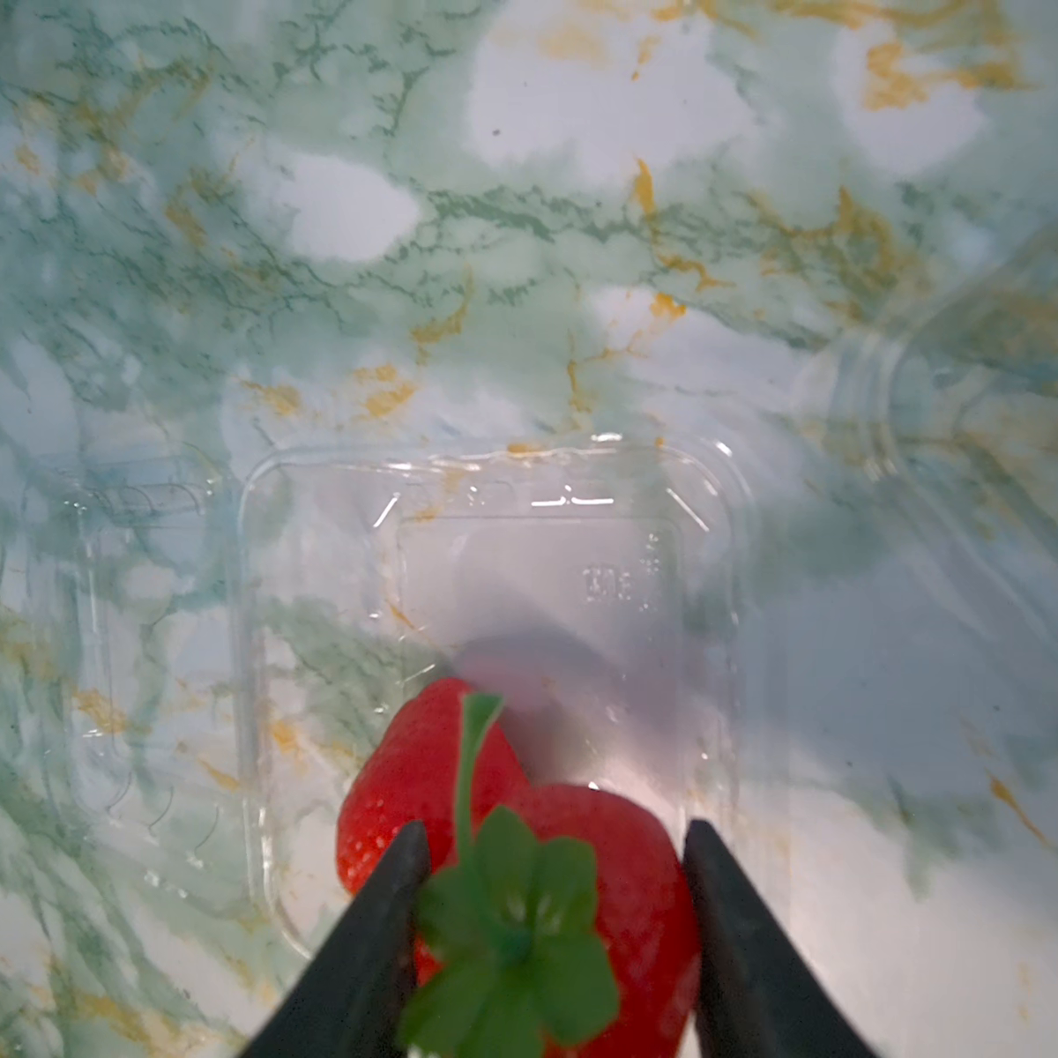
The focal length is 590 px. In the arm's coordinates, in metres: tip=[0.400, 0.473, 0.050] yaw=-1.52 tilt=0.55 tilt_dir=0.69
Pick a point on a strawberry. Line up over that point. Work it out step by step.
Strawberry: at (613, 880)
Where the gripper would land: (541, 854)
Gap right in the image ≈ 0.014 m
Gap up in the image ≈ 0.007 m, ignoring height (the point only appears below the landing spot because of the viewpoint)
Image right, in the arm's axes = (cos(yaw), sin(yaw)) = (cos(-1.52), sin(-1.52)) = (0.051, -0.999)
Image up, in the arm's axes = (-sin(yaw), cos(yaw)) = (0.999, 0.051)
Move = gap right × image right + gap up × image up = 0.014 × (0.051, -0.999) + 0.007 × (0.999, 0.051) = (0.008, -0.014) m
Target = tip + move = (0.400, 0.473) + (0.008, -0.014) = (0.408, 0.459) m
Length of the move = √(0.008² + (-0.014)²) = 0.016 m
Lined up before the move (within 0.02 m)? 0.016 < 0.02, so yes
